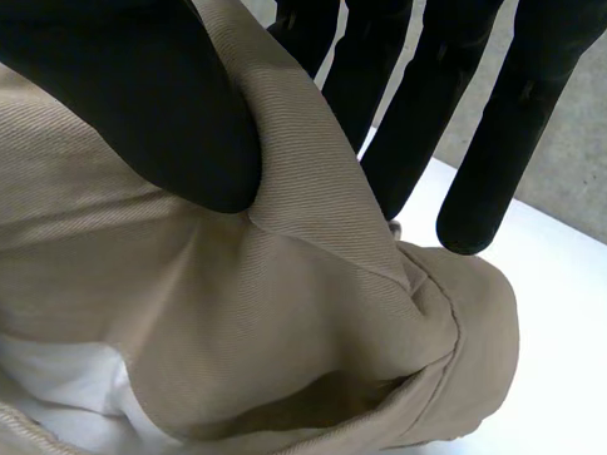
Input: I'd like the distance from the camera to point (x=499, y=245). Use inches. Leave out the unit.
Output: 21.3
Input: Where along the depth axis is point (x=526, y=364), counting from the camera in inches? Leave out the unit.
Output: 16.2
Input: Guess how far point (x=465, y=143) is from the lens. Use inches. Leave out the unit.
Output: 26.3
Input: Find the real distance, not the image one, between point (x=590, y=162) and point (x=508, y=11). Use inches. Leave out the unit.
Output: 8.1
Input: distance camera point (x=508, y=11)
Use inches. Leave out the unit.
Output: 23.4
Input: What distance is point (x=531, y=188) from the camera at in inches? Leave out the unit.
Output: 24.9
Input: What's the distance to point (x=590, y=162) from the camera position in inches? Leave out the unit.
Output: 23.0
